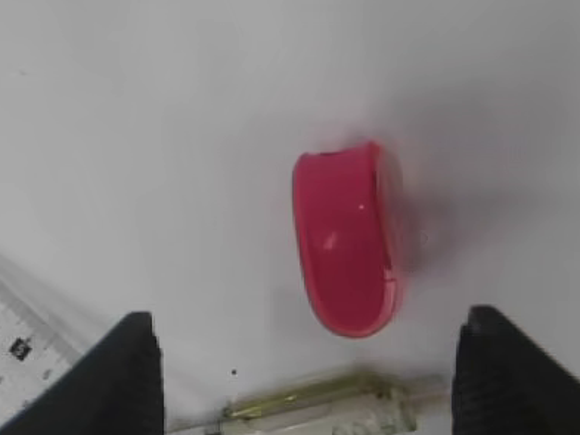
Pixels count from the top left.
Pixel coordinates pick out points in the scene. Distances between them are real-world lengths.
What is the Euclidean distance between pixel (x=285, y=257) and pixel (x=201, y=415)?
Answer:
0.05 m.
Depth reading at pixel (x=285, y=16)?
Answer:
0.17 m.
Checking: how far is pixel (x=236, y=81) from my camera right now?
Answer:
0.18 m.
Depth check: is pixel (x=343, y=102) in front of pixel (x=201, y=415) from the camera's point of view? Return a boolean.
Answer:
True
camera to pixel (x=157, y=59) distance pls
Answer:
0.18 m.
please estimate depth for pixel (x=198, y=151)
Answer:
0.18 m.
